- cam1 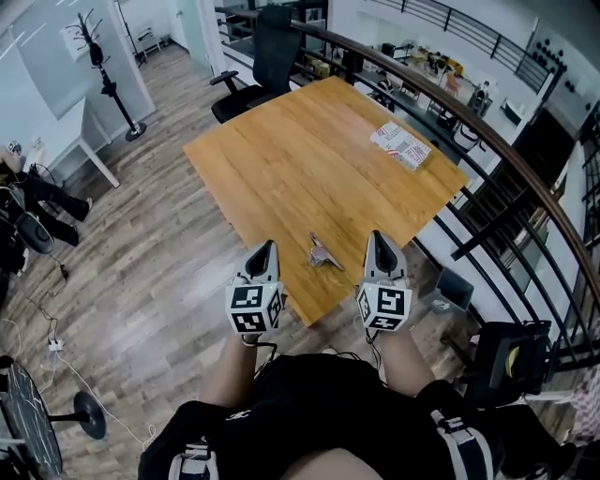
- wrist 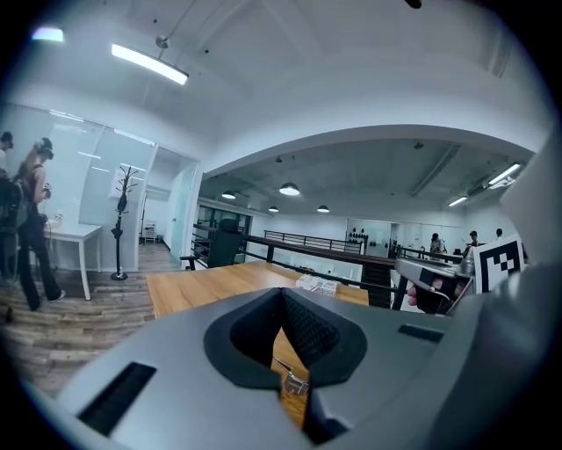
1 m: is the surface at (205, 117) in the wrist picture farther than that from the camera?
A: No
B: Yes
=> B
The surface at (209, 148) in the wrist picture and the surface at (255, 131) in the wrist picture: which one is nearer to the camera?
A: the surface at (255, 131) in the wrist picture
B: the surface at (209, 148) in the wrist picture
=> A
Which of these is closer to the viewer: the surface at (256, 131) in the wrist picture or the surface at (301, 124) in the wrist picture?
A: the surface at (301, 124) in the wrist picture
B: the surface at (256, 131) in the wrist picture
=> A
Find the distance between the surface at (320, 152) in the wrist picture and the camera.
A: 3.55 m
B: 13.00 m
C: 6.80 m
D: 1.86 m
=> A
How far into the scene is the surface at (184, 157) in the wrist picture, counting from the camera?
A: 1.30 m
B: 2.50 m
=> B
